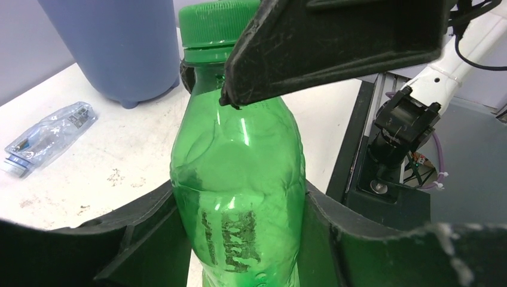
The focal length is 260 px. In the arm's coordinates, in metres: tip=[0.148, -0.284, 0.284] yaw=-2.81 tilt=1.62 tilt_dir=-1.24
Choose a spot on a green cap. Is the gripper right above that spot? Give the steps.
Green cap: at (213, 21)
Spot straight below the gripper: (243, 176)
Gap right in the image: about -0.012 m
Gap up in the image: about -0.001 m
Image right, in the arm's axes = (cos(yaw), sin(yaw)) = (cos(-2.81), sin(-2.81)) = (-0.946, -0.326)
Image up, in the arm's axes = (-sin(yaw), cos(yaw)) = (0.326, -0.946)
Move = gap right * image right + gap up * image up = -0.012 * (-0.946, -0.326) + (-0.001) * (0.326, -0.946) = (0.011, 0.005) m
New position = tip + move = (0.148, -0.284) + (0.011, 0.005) = (0.159, -0.279) m
Length of the move = sqrt(0.011^2 + 0.005^2) = 0.012 m
Lined up (within 0.02 m)? 0.012 < 0.02, so yes
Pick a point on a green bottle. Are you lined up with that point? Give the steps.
Green bottle: at (238, 158)
Spot straight below the gripper: (243, 176)
Gap right in the image: about -0.002 m
Gap up in the image: about -0.026 m, ignoring height (the point only appears above the landing spot because of the viewpoint)
Image right, in the arm's axes = (cos(yaw), sin(yaw)) = (cos(-2.81), sin(-2.81)) = (-0.946, -0.326)
Image up, in the arm's axes = (-sin(yaw), cos(yaw)) = (0.326, -0.946)
Move = gap right * image right + gap up * image up = -0.002 * (-0.946, -0.326) + (-0.026) * (0.326, -0.946) = (-0.007, 0.025) m
New position = tip + move = (0.148, -0.284) + (-0.007, 0.025) = (0.141, -0.259) m
Length of the move = sqrt((-0.007)^2 + 0.025^2) = 0.026 m
Lined up (within 0.02 m)? 0.026 >= 0.02, so no
